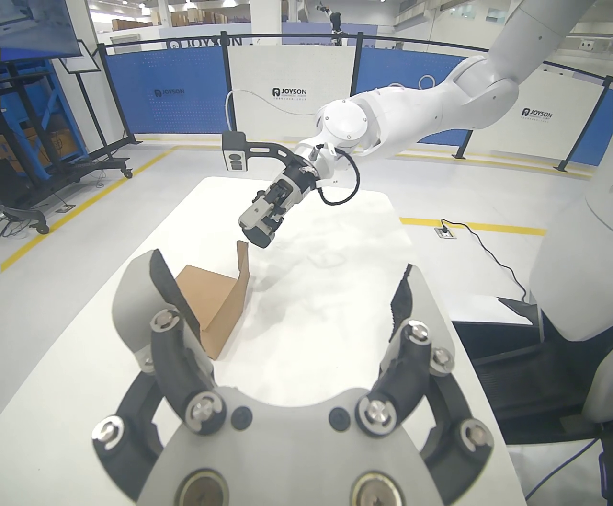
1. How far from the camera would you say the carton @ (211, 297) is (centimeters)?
Its depth is about 29 centimeters.
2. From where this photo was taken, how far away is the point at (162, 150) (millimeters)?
2878 millimeters from the camera.
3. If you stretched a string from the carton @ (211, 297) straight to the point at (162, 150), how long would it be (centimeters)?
I get 335 centimeters.
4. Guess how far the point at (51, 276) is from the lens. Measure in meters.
Estimated at 1.21 meters.
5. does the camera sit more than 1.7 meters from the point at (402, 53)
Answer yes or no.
yes
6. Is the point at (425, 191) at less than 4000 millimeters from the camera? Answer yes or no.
yes
